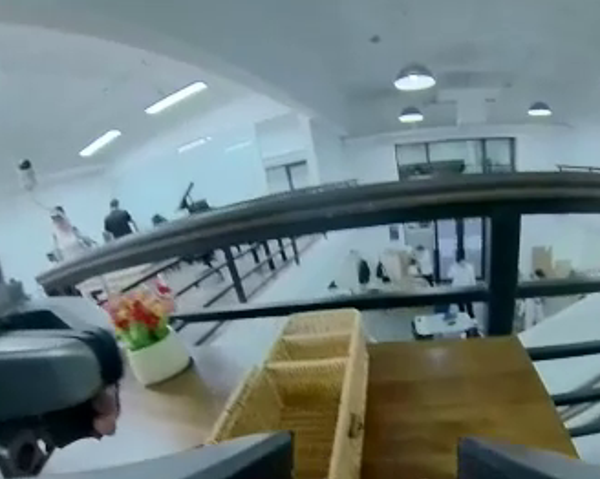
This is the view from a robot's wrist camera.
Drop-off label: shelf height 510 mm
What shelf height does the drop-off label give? The label gives a shelf height of 510 mm.
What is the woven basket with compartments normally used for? Storing and sorting small items
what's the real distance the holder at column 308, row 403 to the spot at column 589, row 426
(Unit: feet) Straight line: 3 ft.
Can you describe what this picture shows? A wide-angle view from a gripper shows a divided wicker basket and a pot of flowers on a wooden surface beside a dark railing, with people in a large white room beyond.
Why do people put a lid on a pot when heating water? To make it boil faster
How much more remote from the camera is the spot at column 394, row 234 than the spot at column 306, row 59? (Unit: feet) by 13 ft
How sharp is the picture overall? Rather soft and blurry
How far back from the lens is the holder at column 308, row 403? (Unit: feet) I'd say 1 ft.
